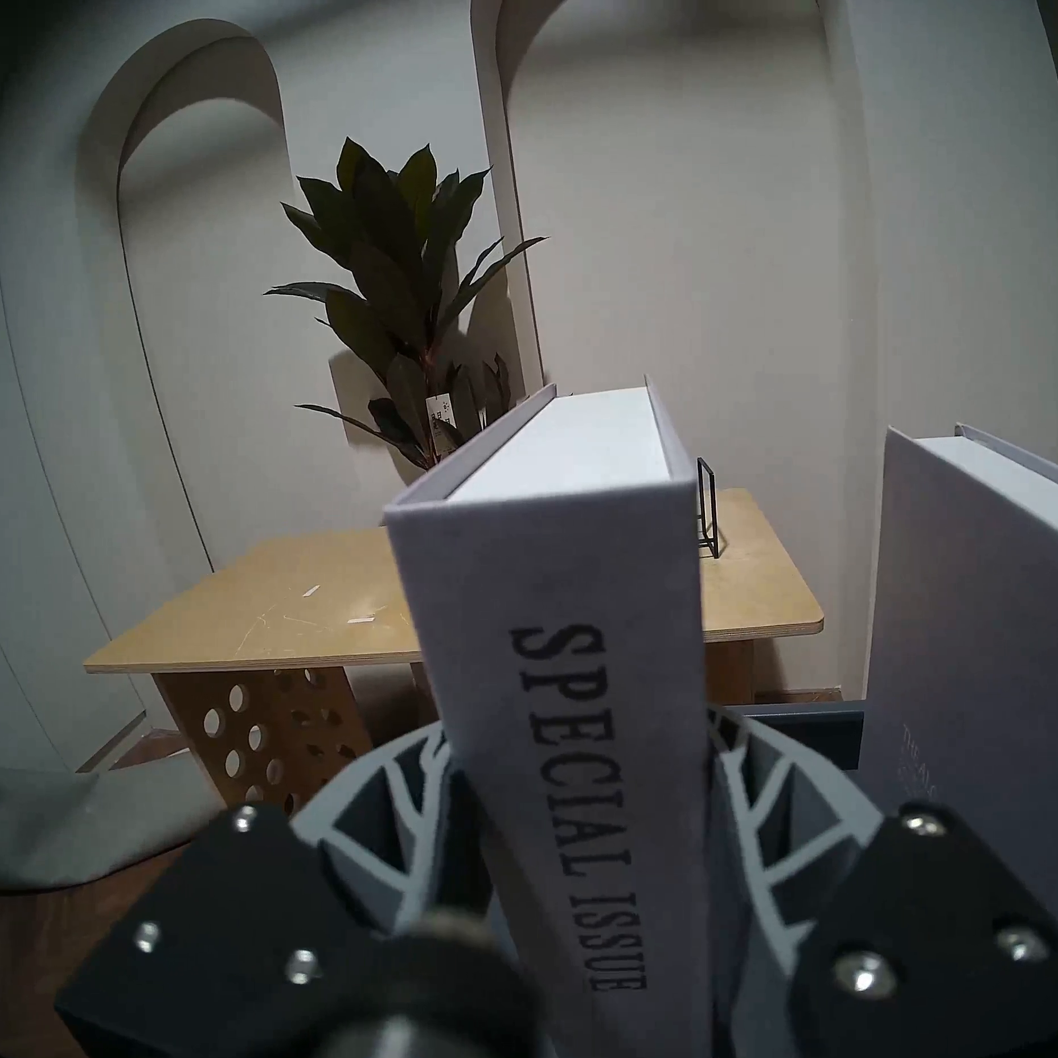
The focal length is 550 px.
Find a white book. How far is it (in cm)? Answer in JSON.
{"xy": [546, 543], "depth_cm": 8.0}
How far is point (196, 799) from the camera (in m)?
1.410
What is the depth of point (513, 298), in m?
1.245
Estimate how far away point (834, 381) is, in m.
1.362
